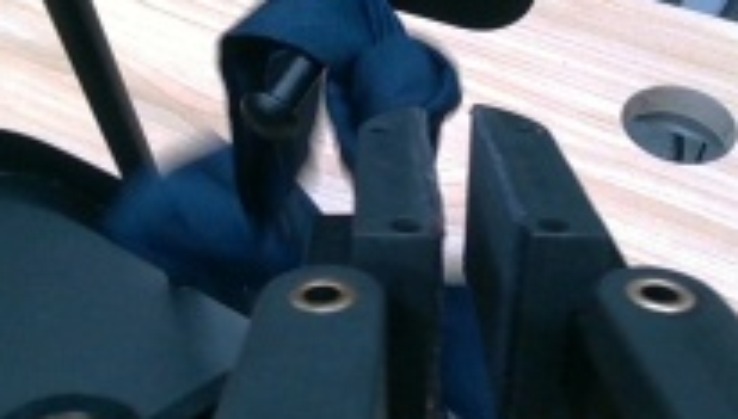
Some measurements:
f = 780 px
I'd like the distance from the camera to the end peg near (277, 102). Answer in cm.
9.1 centimeters
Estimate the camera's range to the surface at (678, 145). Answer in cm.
34.9 centimeters
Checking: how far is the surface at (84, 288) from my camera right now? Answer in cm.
30.4 centimeters
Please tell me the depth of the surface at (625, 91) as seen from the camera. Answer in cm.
35.7 centimeters
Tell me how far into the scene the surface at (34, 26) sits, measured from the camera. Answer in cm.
41.8 centimeters
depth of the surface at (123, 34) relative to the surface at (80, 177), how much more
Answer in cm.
9.4 centimeters
